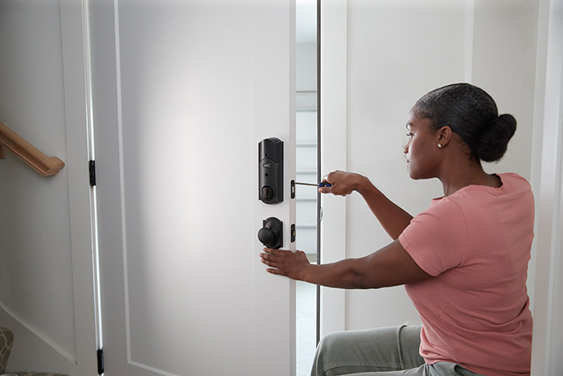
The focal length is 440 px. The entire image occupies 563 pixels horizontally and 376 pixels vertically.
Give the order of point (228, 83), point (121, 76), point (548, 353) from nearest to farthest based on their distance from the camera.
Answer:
point (548, 353) < point (228, 83) < point (121, 76)

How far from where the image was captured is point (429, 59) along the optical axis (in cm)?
171

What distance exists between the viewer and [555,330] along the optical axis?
794 millimetres

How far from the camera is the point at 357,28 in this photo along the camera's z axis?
1.77 metres

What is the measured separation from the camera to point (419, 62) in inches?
67.5

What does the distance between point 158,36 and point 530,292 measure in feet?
5.18

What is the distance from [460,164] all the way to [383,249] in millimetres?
304

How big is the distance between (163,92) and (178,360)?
3.03 ft

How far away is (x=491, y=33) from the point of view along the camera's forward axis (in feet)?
5.30

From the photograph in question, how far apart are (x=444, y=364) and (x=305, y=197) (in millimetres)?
2891

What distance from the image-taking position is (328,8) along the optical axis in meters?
1.77

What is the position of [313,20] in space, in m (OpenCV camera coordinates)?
(0.23, -1.20, 3.18)

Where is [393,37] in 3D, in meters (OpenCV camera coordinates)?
(0.44, -0.59, 1.73)

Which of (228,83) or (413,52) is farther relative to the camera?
(413,52)

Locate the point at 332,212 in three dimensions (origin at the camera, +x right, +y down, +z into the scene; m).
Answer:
(0.21, 0.10, 1.84)

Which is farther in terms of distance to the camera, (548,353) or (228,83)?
(228,83)

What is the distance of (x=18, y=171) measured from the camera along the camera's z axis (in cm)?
176

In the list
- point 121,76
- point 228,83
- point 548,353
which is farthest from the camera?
point 121,76

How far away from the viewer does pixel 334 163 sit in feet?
5.95

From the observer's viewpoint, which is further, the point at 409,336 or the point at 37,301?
the point at 37,301

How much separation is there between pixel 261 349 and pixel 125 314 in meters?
0.61

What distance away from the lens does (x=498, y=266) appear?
3.46ft

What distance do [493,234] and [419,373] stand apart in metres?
0.41
